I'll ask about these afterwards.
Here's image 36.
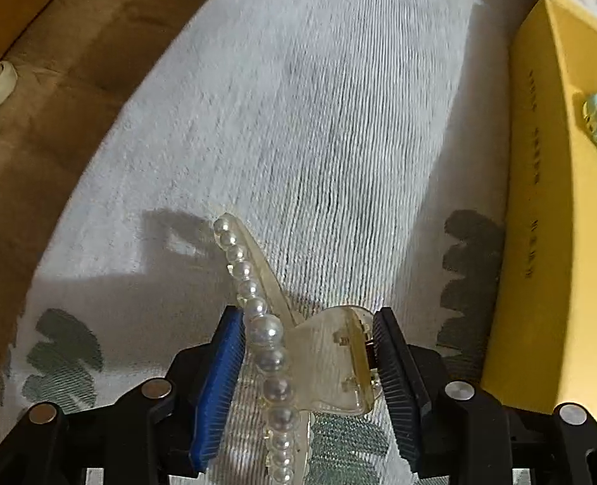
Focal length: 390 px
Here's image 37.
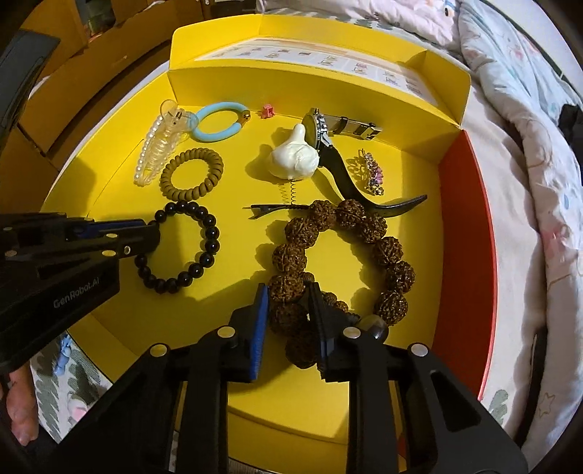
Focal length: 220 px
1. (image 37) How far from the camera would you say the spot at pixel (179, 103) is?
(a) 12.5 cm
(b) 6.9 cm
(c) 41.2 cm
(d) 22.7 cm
(d)
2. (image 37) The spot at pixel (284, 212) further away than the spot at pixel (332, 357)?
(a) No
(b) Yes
(b)
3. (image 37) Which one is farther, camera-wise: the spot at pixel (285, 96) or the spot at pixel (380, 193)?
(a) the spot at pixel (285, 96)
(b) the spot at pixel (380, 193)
(a)
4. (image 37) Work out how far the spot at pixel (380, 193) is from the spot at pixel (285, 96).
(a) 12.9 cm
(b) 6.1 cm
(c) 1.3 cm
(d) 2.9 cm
(a)
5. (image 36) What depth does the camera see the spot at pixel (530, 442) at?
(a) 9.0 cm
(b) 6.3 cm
(b)
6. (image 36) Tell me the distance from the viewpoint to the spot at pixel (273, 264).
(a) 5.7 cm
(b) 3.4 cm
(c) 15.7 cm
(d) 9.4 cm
(c)
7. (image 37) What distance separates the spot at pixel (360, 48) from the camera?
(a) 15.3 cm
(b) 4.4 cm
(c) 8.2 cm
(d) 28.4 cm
(d)
